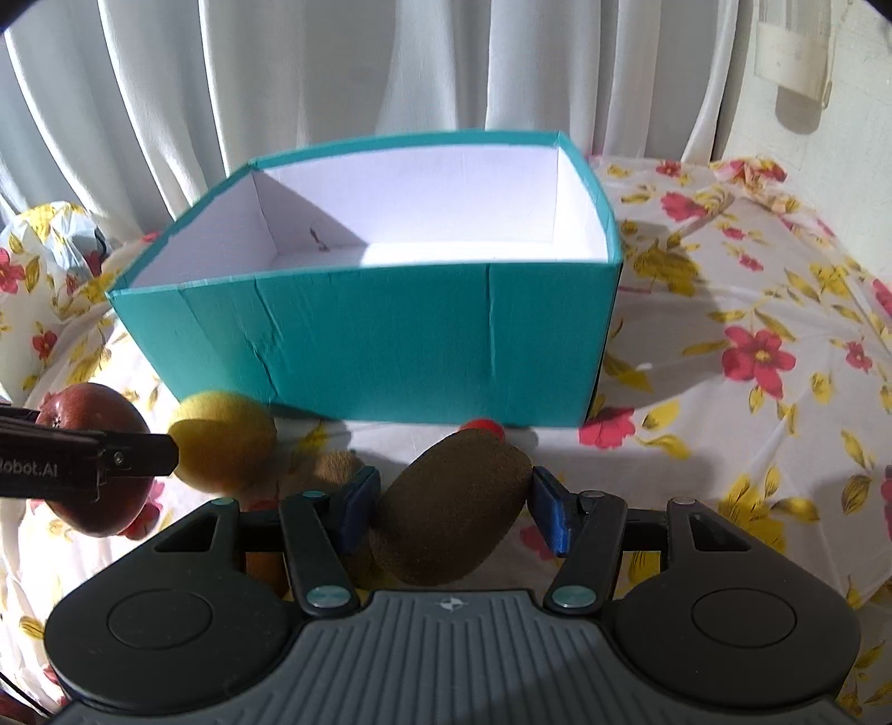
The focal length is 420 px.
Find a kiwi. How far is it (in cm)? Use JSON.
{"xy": [444, 515], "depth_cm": 11.4}
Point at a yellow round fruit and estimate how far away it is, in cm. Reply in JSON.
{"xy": [224, 434], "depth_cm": 18.9}
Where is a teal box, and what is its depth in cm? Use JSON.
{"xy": [432, 278], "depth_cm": 16.1}
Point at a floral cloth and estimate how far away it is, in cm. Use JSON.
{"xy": [745, 394], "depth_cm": 23.2}
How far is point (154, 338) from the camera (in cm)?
20.4
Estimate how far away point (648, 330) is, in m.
0.28
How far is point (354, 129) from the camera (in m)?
0.45
